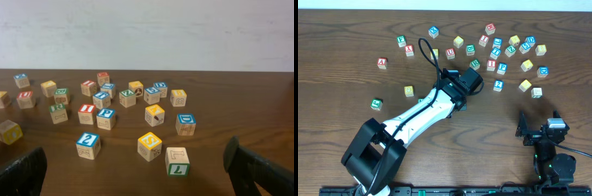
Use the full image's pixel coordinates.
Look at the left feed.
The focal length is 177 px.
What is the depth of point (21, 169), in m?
0.073
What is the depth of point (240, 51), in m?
0.578
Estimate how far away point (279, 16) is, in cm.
51.9
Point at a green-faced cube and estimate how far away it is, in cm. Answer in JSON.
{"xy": [177, 161], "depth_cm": 25.3}
